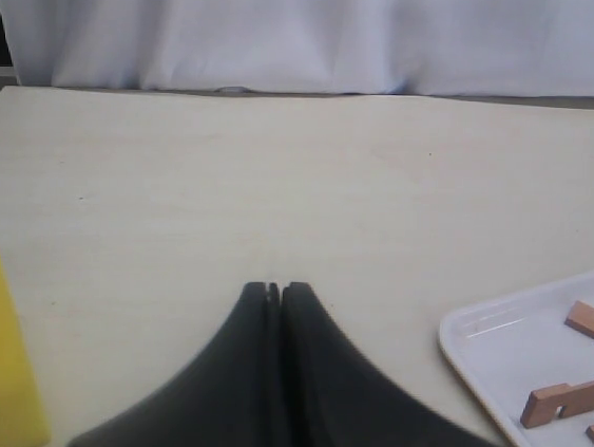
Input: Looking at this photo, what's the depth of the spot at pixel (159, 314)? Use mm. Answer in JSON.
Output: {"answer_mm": 358}
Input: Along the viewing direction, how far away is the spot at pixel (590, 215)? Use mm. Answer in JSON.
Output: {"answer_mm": 480}
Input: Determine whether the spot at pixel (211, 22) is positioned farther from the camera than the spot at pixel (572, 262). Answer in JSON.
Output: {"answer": true}
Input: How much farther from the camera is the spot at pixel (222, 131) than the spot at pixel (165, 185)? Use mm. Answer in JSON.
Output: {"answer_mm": 89}
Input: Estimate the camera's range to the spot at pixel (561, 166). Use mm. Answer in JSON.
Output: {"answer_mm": 545}
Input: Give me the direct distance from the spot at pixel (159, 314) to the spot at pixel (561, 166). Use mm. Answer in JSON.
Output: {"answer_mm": 430}
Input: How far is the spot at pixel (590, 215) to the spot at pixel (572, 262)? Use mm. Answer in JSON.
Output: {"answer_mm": 81}
